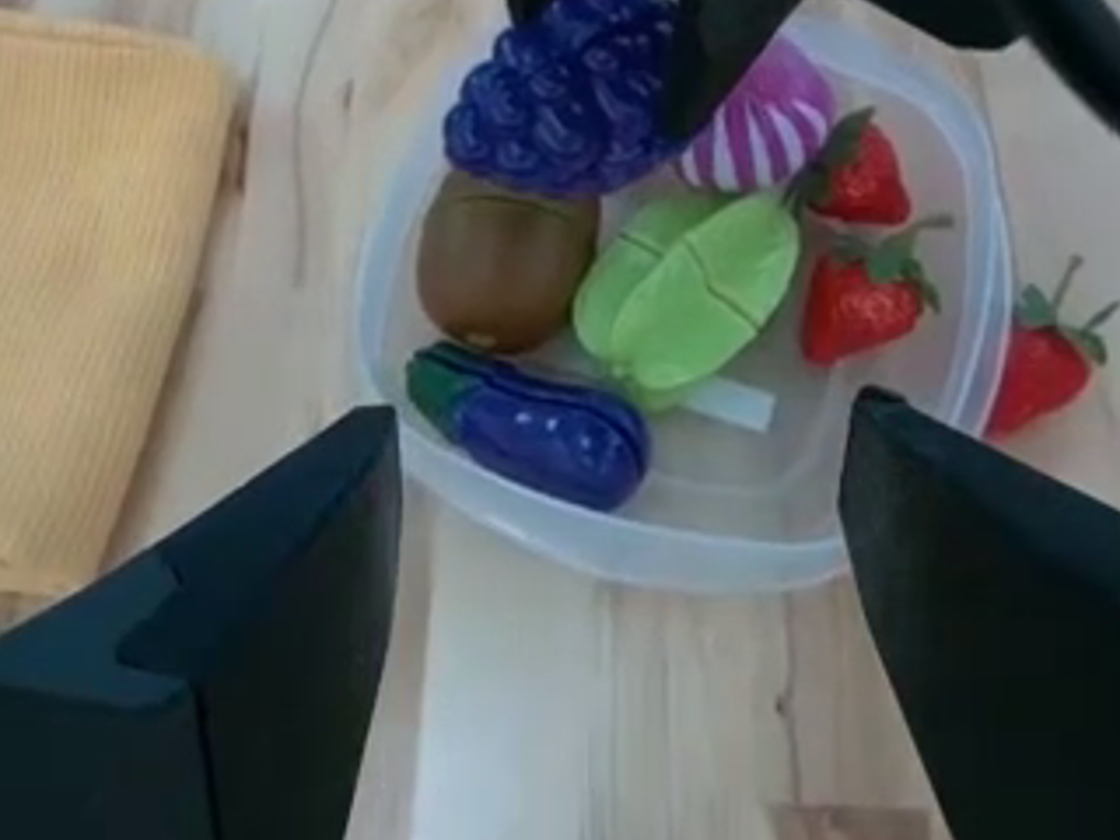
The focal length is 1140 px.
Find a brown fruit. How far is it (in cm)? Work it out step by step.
Position in the image: (509, 243)
Endpoints: (416, 249), (574, 282)
Size in pixels = √((574 - 416)² + (282 - 249)²) = 161 px
Real size ≈ 4.6 cm
Depth = focal length · real size / size in pixels = 1140 · 4.6 / 161 = 32.6 cm
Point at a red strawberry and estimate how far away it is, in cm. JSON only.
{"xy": [1051, 358], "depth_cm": 30.5}
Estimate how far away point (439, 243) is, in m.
0.32
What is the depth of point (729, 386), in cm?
33.4
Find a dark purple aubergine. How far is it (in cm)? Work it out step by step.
Position in the image: (554, 435)
Endpoints: (408, 386), (647, 466)
Size in pixels = √((647 - 408)² + (466 - 386)²) = 252 px
Real size ≈ 7.2 cm
Depth = focal length · real size / size in pixels = 1140 · 7.2 / 252 = 32.6 cm
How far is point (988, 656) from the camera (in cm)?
7.8
